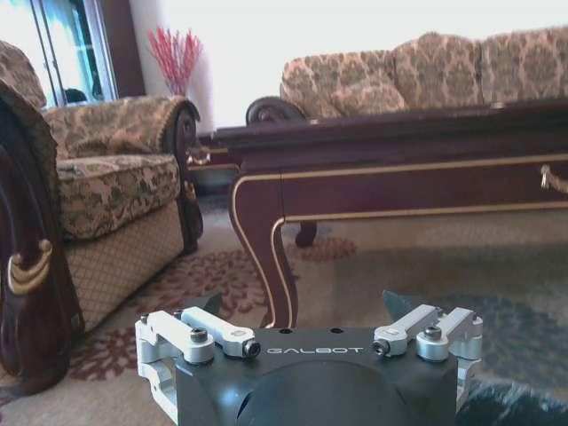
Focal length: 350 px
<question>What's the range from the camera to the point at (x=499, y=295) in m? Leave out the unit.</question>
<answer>1.0</answer>
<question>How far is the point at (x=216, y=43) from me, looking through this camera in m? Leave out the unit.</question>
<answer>2.6</answer>
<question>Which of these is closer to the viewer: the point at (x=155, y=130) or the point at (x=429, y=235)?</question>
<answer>point at (x=155, y=130)</answer>
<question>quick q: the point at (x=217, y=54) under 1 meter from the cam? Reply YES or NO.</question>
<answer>NO</answer>
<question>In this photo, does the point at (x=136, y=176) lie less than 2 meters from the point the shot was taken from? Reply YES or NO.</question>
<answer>YES</answer>
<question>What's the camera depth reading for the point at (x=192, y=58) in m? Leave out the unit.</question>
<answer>2.6</answer>
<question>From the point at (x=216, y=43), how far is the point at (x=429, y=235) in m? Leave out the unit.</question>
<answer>2.1</answer>
